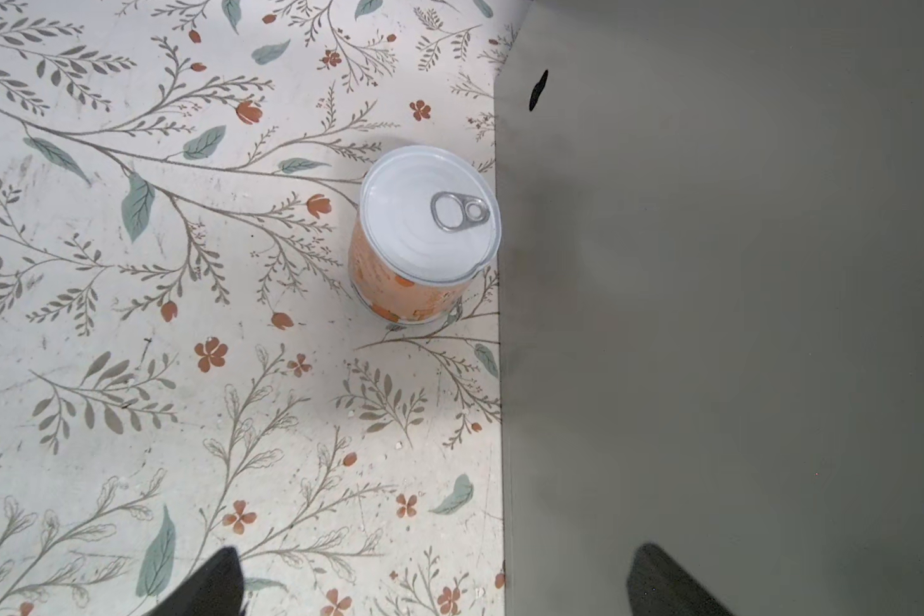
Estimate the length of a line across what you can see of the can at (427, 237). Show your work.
Actual span ≈ 7.4 cm
Edge pixels: (355, 224), (497, 250)
Span in pixels = sqrt((497 - 355)^2 + (250 - 224)^2) = 144 px
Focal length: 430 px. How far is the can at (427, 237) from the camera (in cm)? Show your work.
Distance = focal length * actual span / span in pixels = 430 * 7.4 / 144 = 22.1 cm
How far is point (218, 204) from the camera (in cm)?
25.3
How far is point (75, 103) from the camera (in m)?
0.247
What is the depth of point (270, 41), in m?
0.295
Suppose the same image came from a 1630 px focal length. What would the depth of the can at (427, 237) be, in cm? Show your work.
Distance = focal length * actual span / span in pixels = 1630 * 7.4 / 144 = 83.8 cm
